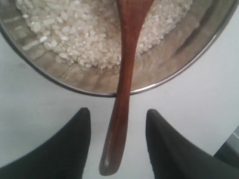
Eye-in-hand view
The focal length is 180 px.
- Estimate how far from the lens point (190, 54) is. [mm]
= 136
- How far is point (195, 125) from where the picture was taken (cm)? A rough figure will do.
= 35
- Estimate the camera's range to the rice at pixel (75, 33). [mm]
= 111
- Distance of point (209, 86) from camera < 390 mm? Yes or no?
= yes
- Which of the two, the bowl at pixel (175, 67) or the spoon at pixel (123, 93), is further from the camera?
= bowl
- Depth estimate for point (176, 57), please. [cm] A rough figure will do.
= 14
